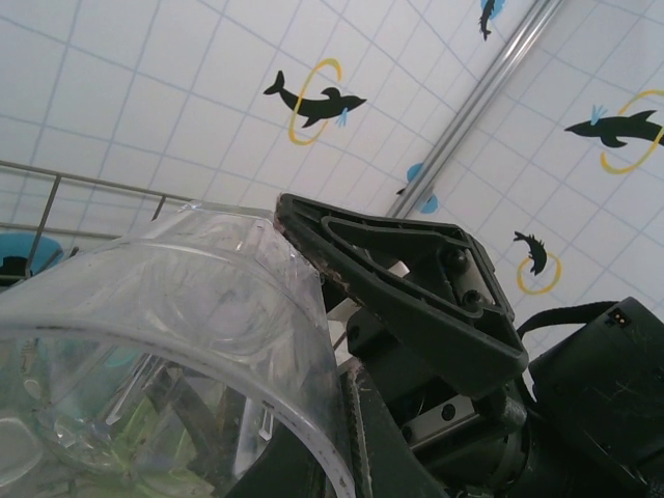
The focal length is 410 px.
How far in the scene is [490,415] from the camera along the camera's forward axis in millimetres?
132

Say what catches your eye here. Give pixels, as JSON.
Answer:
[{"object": "clear cup", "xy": [156, 310]}]

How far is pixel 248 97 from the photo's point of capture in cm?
51.4

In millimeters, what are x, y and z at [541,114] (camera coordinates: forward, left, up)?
(726, -379, 245)

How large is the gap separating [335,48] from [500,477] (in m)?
0.530

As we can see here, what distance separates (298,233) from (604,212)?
71.6 cm

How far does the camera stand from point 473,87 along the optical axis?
0.775m

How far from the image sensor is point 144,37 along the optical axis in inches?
15.89

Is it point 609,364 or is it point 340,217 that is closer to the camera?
point 340,217

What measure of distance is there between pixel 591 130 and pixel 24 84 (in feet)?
2.571

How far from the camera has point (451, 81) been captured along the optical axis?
0.727 metres

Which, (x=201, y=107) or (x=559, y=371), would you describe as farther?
(x=201, y=107)

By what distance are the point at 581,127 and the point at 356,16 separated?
434 millimetres

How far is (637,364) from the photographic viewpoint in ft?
0.517

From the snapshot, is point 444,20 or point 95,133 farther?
point 444,20

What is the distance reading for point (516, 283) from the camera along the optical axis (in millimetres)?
737

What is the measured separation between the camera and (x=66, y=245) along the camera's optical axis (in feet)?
1.620

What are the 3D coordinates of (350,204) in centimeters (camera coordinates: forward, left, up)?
(78.6, -3.7, 8.9)
